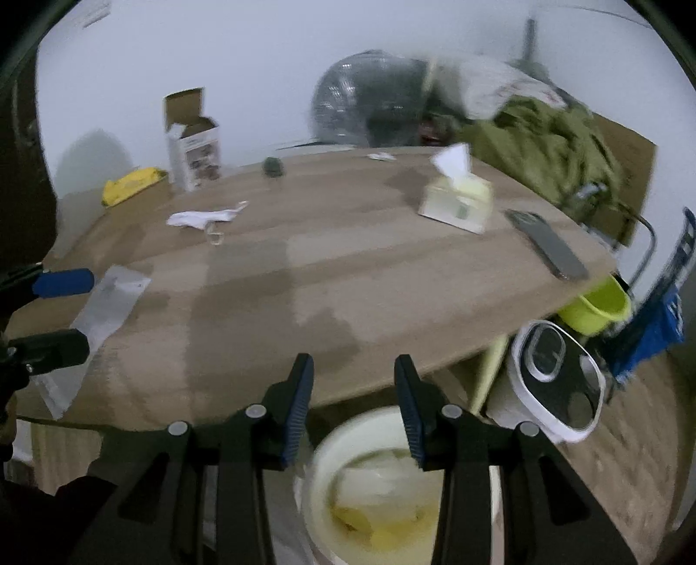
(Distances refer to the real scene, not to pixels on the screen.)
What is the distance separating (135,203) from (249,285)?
0.373 metres

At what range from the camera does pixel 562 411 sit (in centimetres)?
50.2

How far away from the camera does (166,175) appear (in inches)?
16.40

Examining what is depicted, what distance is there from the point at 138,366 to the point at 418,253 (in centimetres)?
32.9

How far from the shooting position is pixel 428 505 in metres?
0.283

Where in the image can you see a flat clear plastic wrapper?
(105,313)

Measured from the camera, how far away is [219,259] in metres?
0.300

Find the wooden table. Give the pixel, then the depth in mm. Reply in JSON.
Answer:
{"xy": [348, 278], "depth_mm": 277}

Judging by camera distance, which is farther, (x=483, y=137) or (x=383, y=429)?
(x=483, y=137)

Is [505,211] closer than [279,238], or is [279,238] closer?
[279,238]

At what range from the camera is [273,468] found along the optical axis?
64mm

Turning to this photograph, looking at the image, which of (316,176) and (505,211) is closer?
(505,211)

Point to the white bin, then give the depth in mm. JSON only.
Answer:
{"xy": [331, 452], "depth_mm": 270}

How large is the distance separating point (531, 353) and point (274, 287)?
70.4 cm

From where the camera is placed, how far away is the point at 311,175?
495 millimetres

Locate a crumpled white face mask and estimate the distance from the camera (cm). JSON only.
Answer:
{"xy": [202, 217], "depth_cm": 34.1}

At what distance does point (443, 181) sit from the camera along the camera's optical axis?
0.344m

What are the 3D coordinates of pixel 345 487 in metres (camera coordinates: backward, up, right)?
(-0.309, -0.287, -0.010)

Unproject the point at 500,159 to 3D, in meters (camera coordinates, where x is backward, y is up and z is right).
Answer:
(-0.576, 0.353, 0.400)

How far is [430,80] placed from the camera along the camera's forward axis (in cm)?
68.3

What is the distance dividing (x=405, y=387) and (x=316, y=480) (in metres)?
0.237
